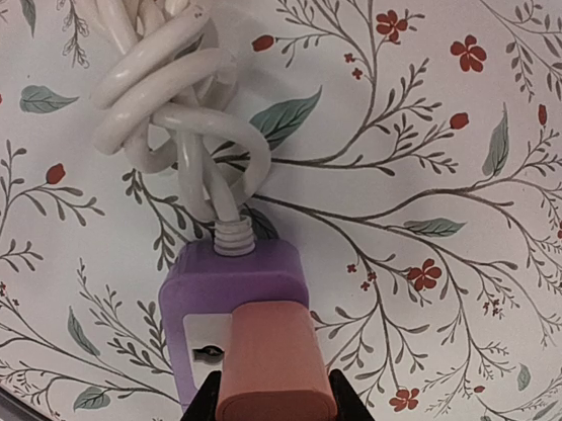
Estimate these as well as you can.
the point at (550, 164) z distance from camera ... 13 centimeters
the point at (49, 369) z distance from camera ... 15 centimeters
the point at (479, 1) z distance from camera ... 11 centimeters
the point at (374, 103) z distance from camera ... 12 centimeters
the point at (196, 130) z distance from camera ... 9 centimeters
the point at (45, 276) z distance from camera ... 13 centimeters
